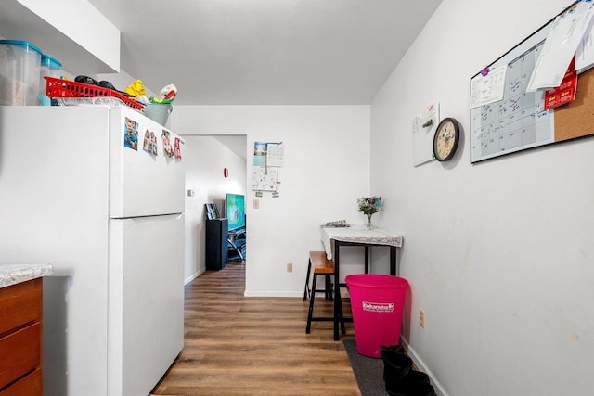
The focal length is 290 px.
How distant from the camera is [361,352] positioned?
7.02 feet

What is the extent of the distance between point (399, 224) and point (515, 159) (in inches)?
55.0

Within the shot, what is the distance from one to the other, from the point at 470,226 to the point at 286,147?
246cm

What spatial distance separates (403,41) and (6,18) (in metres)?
2.35

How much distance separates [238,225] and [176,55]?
420 cm

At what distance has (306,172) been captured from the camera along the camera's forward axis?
355cm

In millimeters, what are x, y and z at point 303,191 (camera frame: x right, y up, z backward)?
(86, 80, -3545)

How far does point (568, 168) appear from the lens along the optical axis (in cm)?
90

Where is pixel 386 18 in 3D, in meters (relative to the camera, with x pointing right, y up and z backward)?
(0.58, 1.17, -1.86)

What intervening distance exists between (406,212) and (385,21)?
138cm

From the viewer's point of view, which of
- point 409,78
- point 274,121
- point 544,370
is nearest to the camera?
point 544,370

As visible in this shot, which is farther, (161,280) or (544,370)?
(161,280)

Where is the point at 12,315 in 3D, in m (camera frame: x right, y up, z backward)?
(-1.00, -0.41, -1.01)

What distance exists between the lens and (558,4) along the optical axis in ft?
3.07

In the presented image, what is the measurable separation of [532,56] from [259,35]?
1.67 metres

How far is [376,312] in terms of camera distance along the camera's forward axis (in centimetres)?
202

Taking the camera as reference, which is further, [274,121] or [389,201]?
[274,121]

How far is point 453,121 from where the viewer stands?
1.55m

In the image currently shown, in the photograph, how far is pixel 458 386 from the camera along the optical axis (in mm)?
1503

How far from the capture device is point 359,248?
3.46m

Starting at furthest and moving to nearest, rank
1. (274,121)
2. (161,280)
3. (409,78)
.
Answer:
(274,121), (409,78), (161,280)

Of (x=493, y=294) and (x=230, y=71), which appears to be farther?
(x=230, y=71)

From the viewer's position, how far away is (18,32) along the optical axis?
5.02 feet
